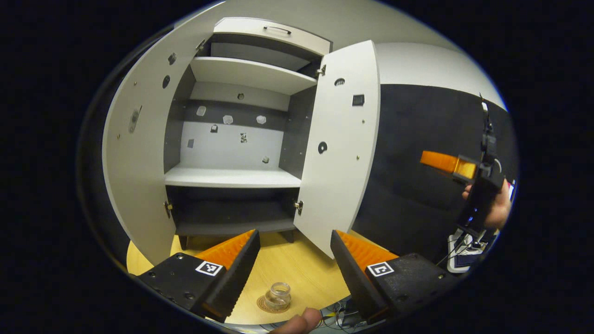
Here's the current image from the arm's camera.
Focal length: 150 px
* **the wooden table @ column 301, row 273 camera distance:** 15.9 in.
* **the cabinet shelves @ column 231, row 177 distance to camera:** 19.2 in.
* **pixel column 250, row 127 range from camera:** 25.4 in.
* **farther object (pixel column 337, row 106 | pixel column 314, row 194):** Pixel column 314, row 194.
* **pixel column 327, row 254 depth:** 14.7 in.
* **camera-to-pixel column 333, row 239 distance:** 5.4 in.
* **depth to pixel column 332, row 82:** 15.6 in.
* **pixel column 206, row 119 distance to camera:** 21.0 in.
